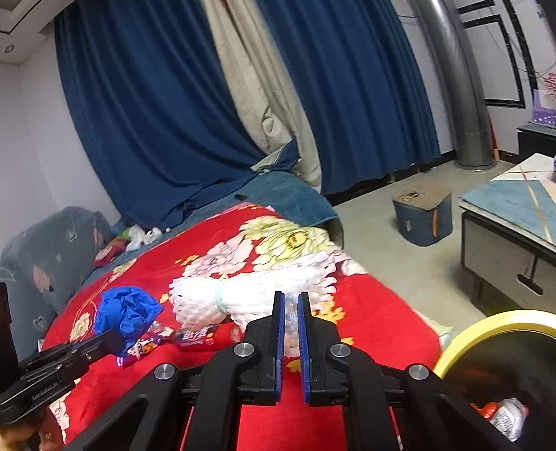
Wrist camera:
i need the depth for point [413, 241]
Somewhere near 4.0 ft.
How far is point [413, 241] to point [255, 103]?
Estimated: 4.2 ft.
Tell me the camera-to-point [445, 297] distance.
2.7 ft from the camera.
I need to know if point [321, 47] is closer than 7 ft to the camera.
Yes.
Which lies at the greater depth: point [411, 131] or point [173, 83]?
Point [411, 131], I'd say.
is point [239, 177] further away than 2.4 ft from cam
Yes.
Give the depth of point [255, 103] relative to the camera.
Estimated at 5.0 ft.
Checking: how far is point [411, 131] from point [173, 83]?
6.2 ft
